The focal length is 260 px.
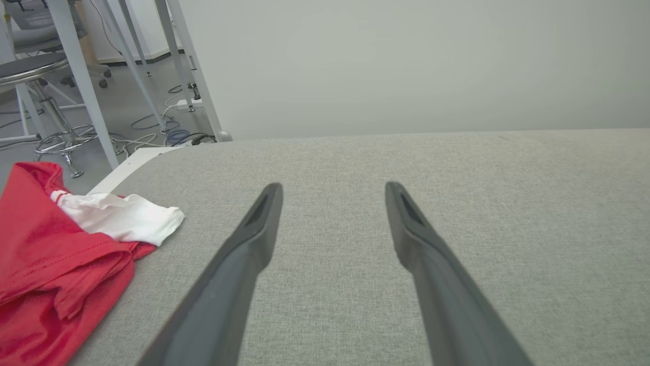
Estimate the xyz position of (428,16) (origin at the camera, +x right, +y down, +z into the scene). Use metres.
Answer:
(0.210, -0.338, 0.513)

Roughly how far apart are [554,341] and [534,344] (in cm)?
1.6

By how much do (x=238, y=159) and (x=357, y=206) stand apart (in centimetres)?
22.0

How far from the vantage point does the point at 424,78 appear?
0.595 meters

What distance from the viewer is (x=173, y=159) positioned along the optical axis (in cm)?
45.2

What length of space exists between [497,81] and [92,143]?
173.0 cm

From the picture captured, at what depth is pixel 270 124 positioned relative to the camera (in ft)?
2.379

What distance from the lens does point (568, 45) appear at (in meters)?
0.514

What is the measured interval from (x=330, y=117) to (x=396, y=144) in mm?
306

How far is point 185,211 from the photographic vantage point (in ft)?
1.076

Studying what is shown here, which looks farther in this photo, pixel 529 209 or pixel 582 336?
pixel 529 209

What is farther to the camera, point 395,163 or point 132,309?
point 395,163

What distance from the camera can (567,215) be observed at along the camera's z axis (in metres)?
0.274

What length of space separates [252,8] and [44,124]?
5.231ft

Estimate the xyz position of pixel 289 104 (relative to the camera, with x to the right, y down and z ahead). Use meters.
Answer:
(-0.094, -0.206, 0.679)

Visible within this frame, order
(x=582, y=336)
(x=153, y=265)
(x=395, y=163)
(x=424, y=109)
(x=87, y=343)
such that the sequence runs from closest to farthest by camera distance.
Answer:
(x=582, y=336) → (x=87, y=343) → (x=153, y=265) → (x=395, y=163) → (x=424, y=109)

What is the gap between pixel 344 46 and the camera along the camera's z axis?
1.864 feet

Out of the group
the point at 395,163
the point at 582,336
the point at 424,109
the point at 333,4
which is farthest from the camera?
the point at 424,109

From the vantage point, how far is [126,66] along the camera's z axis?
2.511m

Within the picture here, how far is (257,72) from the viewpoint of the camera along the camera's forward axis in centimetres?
63.0

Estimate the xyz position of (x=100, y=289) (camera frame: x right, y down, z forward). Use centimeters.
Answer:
(-20.1, 9.6, 22.7)

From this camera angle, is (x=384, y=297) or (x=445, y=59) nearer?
(x=384, y=297)

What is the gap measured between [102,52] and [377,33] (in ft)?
10.265
